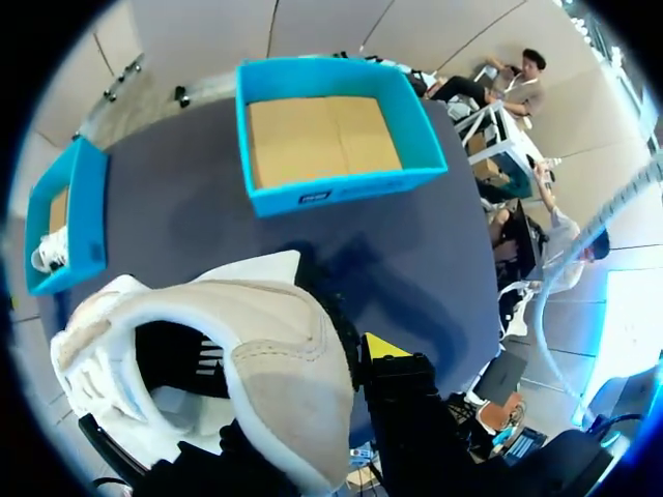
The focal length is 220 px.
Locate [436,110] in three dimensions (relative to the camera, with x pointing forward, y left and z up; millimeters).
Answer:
(591, -317, 504)

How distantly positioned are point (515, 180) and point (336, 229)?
1.521 m

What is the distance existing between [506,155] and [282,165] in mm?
1302

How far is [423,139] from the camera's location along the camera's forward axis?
411mm

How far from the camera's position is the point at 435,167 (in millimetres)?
408

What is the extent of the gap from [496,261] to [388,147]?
3.515 ft

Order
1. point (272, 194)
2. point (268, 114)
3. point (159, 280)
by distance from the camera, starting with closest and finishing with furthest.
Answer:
point (272, 194)
point (159, 280)
point (268, 114)

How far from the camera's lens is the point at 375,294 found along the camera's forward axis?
18.54 inches

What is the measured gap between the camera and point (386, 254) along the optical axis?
0.485 meters

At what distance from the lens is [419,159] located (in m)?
0.445

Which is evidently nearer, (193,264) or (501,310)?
(193,264)

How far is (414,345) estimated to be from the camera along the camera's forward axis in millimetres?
502

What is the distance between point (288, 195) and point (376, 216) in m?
0.231

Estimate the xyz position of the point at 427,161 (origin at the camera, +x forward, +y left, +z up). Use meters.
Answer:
(0.423, -0.178, 0.205)

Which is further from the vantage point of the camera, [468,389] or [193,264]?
[468,389]

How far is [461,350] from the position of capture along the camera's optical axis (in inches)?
22.10

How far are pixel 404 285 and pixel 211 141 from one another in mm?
553

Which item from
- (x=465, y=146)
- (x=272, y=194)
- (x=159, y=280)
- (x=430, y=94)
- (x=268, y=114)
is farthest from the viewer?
(x=430, y=94)

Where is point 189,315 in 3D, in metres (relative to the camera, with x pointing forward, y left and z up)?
(0.064, 0.058, -0.022)

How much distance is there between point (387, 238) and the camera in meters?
0.488

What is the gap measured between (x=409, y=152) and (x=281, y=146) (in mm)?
295

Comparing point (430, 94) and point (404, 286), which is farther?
point (430, 94)

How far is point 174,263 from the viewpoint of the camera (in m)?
0.335
